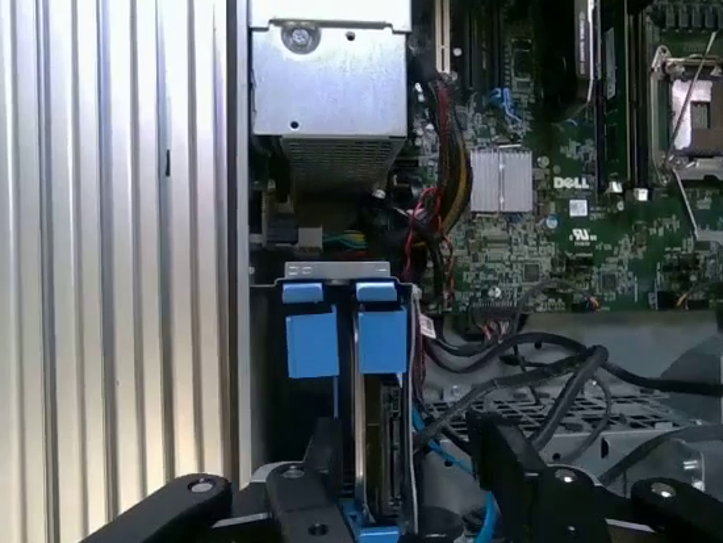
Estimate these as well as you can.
Work out how far the disk at (381, 443) is from the camera's viewpoint.
(A) 10.4 centimeters
(B) 22.4 centimeters

(B) 22.4 centimeters

How far away from the viewer does the point at (689, 452) sit?
(A) 12.6 centimeters
(B) 6.9 centimeters
(C) 23.1 centimeters
(D) 3.8 centimeters

(C) 23.1 centimeters

closer to camera: the point at (193, 522) or the point at (222, 24)?
(A) the point at (193, 522)
(B) the point at (222, 24)

(A) the point at (193, 522)

What distance is the point at (657, 204) from the camera at?
(A) 17.9 centimeters
(B) 37.3 centimeters

(B) 37.3 centimeters

what is distance of the point at (703, 389) to the camera
(A) 29.4 centimeters
(B) 66.3 centimeters
(C) 44.1 centimeters
(D) 19.6 centimeters

(A) 29.4 centimeters

Depth to the point at (434, 399), please.
(A) 63.2 centimeters
(B) 108.4 centimeters
(C) 21.5 centimeters
(D) 36.9 centimeters

(D) 36.9 centimeters

Camera-to-point at (42, 179) range?
(A) 25.7 centimeters
(B) 36.5 centimeters

(B) 36.5 centimeters

